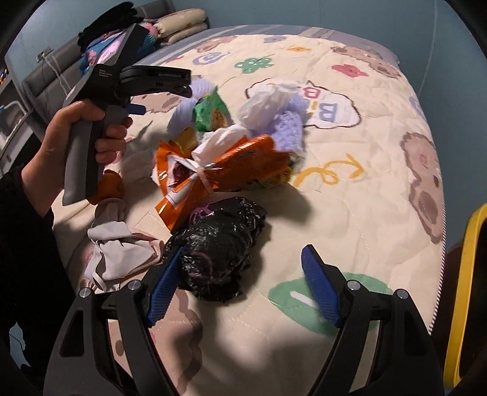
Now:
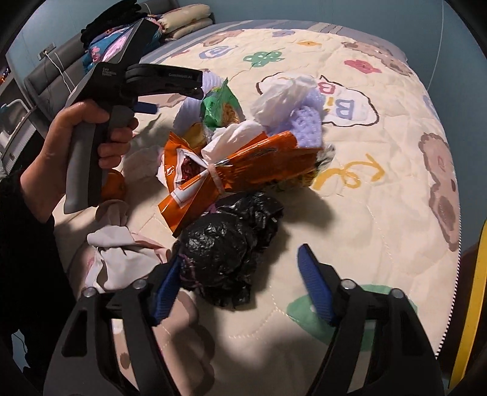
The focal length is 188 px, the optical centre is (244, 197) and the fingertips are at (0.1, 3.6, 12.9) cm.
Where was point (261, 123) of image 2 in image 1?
[247, 127]
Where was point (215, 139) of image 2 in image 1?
[204, 143]
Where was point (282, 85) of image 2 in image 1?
[265, 92]
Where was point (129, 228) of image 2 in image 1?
[127, 223]
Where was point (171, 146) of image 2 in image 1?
[162, 152]
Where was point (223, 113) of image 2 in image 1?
[213, 118]
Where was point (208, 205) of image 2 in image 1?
[199, 204]
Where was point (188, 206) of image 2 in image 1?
[182, 207]
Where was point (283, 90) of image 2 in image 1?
[266, 96]
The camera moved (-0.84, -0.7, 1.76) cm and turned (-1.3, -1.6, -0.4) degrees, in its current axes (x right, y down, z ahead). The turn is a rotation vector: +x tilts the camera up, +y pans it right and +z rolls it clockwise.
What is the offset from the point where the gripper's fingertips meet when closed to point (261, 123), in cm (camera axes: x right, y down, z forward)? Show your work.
Match in image 1: (247, 127)
Lens distortion: small
Without the rotation = (247, 127) rotated by (1.3, 1.6, 0.4) degrees = (253, 122)
Shift in x = 253 − 261 = -8 px, too small to triangulate
Depth by eye ≈ 17.8 cm
Right of the camera ≈ 1.8 cm
Down from the camera ≈ -7.5 cm
Offset = (right, down, depth) − fingertips = (1.8, -7.5, 17.8) − (0.1, 3.6, 12.9) = (1.7, -11.1, 4.9) cm
Would closing now pinch that exact spot? no
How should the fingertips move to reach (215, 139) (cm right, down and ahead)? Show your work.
Match in image 1: (204, 143)
Lens distortion: small
Without the rotation = (204, 143) rotated by (1.3, 1.6, 0.4) degrees = (210, 138)
Shift in x = 210 − 215 = -5 px, too small to triangulate
Depth by eye ≈ 15.4 cm
Right of the camera ≈ -2.5 cm
Down from the camera ≈ -4.9 cm
Offset = (right, down, depth) − fingertips = (-2.5, -4.9, 15.4) − (0.1, 3.6, 12.9) = (-2.6, -8.5, 2.5) cm
Would closing now pinch that exact spot? no
